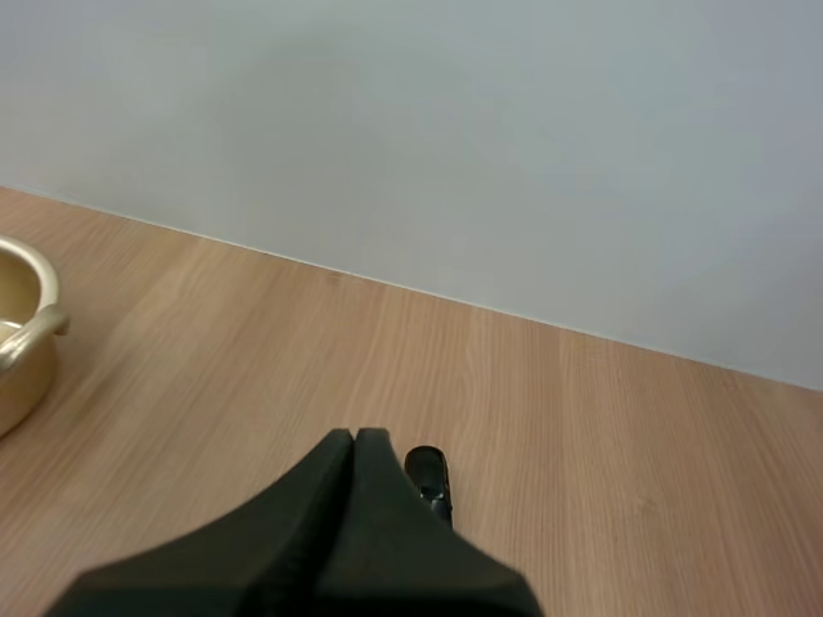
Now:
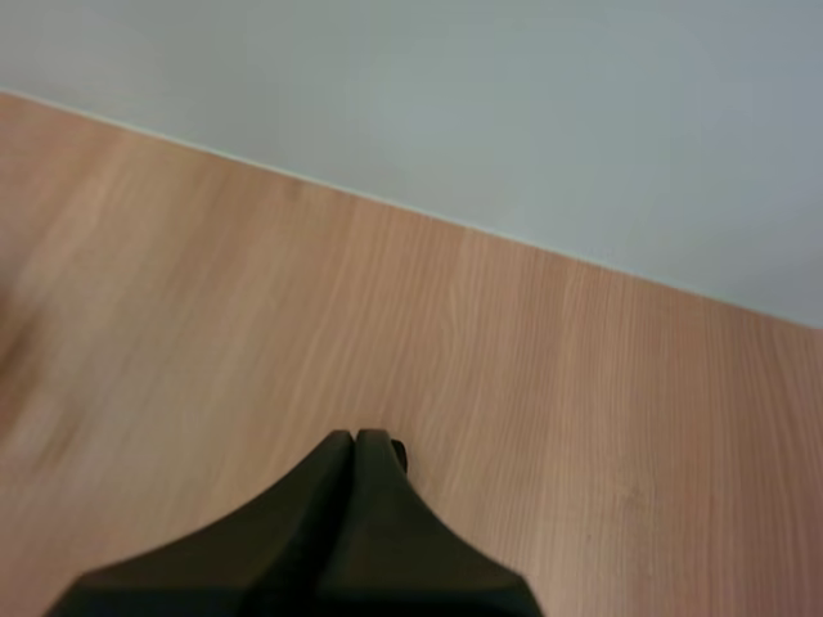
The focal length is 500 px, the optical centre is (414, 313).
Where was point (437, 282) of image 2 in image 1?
[454, 342]
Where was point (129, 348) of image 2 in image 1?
[201, 386]
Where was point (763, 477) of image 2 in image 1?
[758, 491]
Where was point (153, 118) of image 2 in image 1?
[226, 228]
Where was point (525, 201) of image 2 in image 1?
[519, 276]
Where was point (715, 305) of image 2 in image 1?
[684, 361]
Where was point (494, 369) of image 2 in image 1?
[510, 405]
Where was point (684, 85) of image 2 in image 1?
[621, 172]
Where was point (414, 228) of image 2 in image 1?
[431, 306]
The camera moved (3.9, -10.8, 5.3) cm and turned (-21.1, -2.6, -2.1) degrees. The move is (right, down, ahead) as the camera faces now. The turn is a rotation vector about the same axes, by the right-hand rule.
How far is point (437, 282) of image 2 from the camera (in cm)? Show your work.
In image 1: (454, 342)
Lens distortion: small
With the camera's turn undone = (454, 342) rotated by (21.1, 2.6, 2.1) degrees = (482, 154)
Parallax in y = 154 - 282 = -128 px
Pixels from centre = 154 - 313 = -159 px
Depth = (focal length · move down - pixels from centre · move ahead) / parallax = (500 · (-10.8) - (-159) · 5.3) / (-128) = (-5400 - (-842.7)) / (-128) = -4557.3 / (-128) = 35.6 cm
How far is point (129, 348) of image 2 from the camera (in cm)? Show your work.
In image 1: (201, 386)
Lens distortion: small
With the camera's turn undone = (201, 386) rotated by (21.1, 2.6, 2.1) degrees = (225, 192)
Parallax in y = 192 - 348 = -156 px
Pixels from centre = 192 - 313 = -121 px
Depth = (focal length · move down - pixels from centre · move ahead) / parallax = (500 · (-10.8) - (-121) · 5.3) / (-156) = (-5400 - (-641.3)) / (-156) = -4758.7 / (-156) = 30.5 cm
